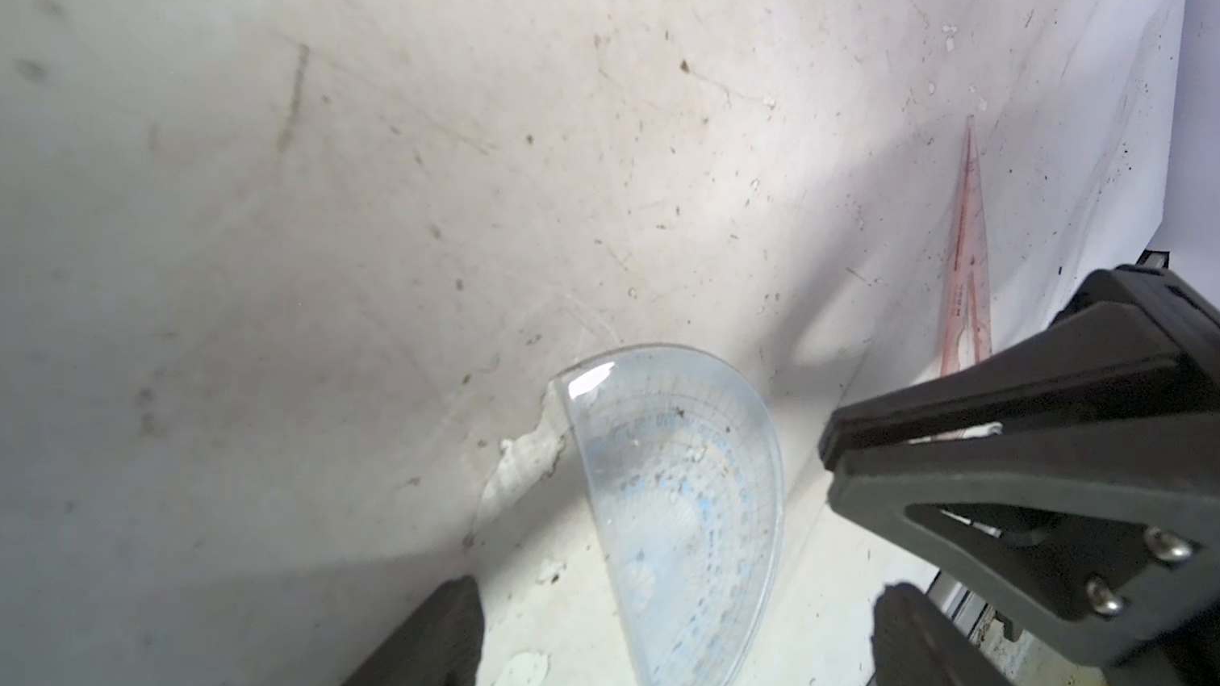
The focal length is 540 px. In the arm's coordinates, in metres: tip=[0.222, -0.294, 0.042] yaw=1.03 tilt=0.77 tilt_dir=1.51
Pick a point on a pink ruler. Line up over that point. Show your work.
Pink ruler: at (967, 303)
Where the gripper would land: (601, 544)
Offset right in the image ≈ 0.178 m
Offset up in the image ≈ 0.032 m
Image right, in the arm's axes = (cos(yaw), sin(yaw)) = (cos(1.03), sin(1.03)) = (0.515, 0.857)
Image up, in the arm's axes = (-sin(yaw), cos(yaw)) = (-0.857, 0.515)
Move = offset right * image right + offset up * image up = 0.178 * (0.515, 0.857) + 0.032 * (-0.857, 0.515) = (0.064, 0.169) m
New position = tip + move = (0.222, -0.294) + (0.064, 0.169) = (0.286, -0.125) m
Distance to move = sqrt(0.064^2 + 0.169^2) = 0.181 m
Lined up before the move (within 0.02 m)? 0.181 >= 0.02, so no
